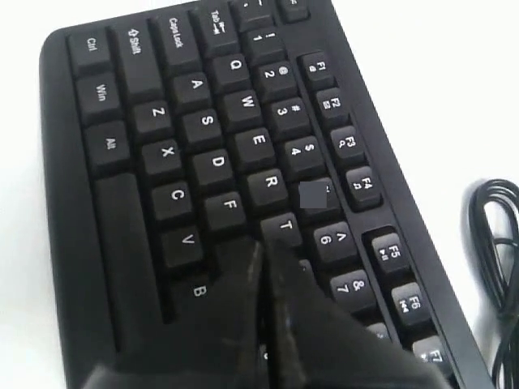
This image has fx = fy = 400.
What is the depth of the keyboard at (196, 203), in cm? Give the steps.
Physical span ≈ 14.3 cm
Edge pixels: (48, 213), (409, 191)
Span in pixels = √((409 - 48)² + (213 - 191)²) = 362 px
Depth = focal length × physical span / span in pixels = 400 × 14.3 / 362 = 15.8 cm
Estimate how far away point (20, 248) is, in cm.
16.2
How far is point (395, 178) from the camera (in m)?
0.16
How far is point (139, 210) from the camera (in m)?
0.15
